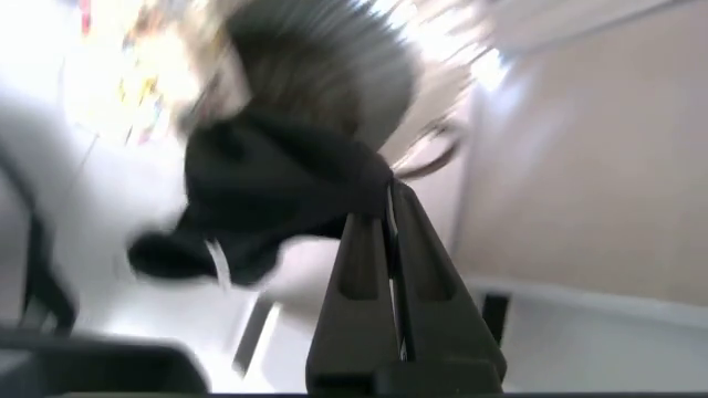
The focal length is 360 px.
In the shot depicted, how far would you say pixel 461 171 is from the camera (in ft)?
3.94

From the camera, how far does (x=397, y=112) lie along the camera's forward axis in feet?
2.28

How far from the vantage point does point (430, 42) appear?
66.1 cm

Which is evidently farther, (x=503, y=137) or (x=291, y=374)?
(x=503, y=137)

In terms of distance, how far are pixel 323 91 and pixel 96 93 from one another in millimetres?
544

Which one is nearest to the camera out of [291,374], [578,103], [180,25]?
[180,25]

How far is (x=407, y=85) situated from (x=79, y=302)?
735mm

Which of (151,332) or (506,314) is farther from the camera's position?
(506,314)

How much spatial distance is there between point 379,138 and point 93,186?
1.769ft

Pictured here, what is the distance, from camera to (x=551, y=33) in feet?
3.58

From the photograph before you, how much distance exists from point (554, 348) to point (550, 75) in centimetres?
79.5

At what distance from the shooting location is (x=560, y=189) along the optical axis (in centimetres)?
96.5

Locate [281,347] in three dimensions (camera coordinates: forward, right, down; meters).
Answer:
(0.666, -0.131, 0.278)

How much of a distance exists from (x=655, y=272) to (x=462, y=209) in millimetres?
517

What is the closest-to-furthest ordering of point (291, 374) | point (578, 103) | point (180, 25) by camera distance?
1. point (180, 25)
2. point (291, 374)
3. point (578, 103)

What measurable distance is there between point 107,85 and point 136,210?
0.44 meters

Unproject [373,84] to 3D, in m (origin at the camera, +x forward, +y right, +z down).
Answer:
(0.778, 0.048, -0.249)

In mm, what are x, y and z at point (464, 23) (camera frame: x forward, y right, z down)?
(610, 194, -302)

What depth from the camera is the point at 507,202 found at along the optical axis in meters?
1.06

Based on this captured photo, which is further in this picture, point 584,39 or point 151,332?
point 584,39

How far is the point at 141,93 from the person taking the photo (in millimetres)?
316

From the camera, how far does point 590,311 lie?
2.836ft

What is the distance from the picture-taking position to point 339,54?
0.77 m
